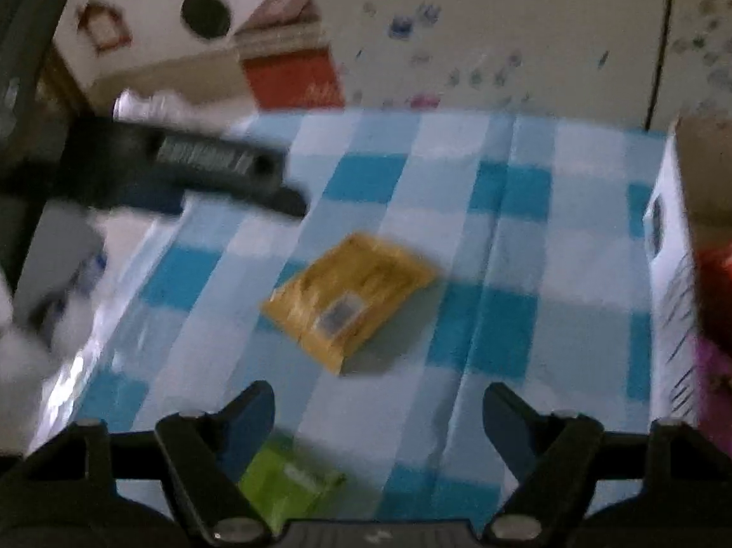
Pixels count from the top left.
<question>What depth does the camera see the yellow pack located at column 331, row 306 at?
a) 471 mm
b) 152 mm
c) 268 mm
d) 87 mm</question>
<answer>c</answer>
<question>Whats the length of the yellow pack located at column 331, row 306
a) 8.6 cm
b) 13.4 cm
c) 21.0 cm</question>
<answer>a</answer>
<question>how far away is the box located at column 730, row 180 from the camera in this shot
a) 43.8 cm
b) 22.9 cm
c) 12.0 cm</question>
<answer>b</answer>
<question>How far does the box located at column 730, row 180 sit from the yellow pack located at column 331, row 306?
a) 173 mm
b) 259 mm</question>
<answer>b</answer>
